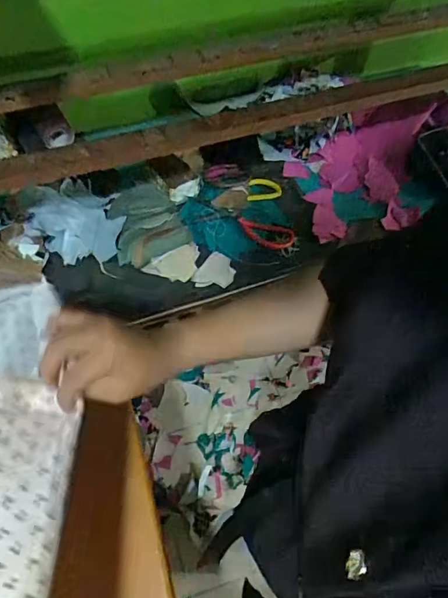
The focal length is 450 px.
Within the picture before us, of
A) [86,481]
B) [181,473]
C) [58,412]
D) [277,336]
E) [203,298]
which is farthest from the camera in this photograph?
[181,473]

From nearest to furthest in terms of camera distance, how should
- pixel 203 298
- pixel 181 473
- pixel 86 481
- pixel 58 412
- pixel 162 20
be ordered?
pixel 58 412
pixel 86 481
pixel 203 298
pixel 162 20
pixel 181 473

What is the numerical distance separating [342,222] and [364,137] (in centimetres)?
21.1

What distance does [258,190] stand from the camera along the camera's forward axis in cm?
90.0

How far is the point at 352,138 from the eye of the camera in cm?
96.0

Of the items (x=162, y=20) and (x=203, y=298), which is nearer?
(x=203, y=298)

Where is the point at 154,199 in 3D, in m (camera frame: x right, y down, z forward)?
(-0.128, -0.183, 0.837)

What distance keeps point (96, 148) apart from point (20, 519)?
0.473 metres

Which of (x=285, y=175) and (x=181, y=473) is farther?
(x=181, y=473)

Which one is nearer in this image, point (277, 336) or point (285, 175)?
point (277, 336)

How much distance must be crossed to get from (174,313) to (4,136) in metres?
0.439

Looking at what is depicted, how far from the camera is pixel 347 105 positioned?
0.702m

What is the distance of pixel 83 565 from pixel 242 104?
3.082 ft

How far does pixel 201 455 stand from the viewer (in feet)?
4.211

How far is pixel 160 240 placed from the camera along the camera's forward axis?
0.816 metres

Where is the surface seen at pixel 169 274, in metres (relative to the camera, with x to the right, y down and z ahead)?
(-0.098, -0.043, 0.811)

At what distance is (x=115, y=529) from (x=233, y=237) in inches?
20.29

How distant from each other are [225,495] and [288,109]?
997 millimetres

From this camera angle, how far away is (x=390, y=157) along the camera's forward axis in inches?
36.49

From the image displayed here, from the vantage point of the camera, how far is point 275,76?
3.242 feet

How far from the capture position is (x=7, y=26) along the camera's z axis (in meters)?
0.744

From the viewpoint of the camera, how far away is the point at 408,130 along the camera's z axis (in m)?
0.941

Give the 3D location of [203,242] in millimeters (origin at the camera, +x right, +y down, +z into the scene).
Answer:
(-37, -103, 832)
